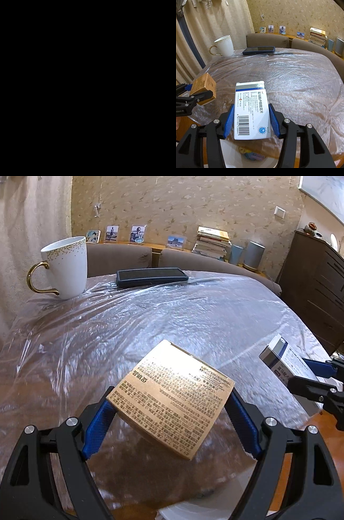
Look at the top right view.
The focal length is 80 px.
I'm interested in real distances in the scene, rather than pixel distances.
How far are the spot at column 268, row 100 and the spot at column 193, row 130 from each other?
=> 0.169 m
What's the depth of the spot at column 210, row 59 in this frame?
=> 1.153 m
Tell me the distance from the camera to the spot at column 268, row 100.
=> 0.191 m
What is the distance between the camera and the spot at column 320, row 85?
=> 0.192 m
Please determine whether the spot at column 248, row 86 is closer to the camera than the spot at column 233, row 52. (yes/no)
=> yes
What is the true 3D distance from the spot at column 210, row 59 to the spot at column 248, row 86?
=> 1.401 m
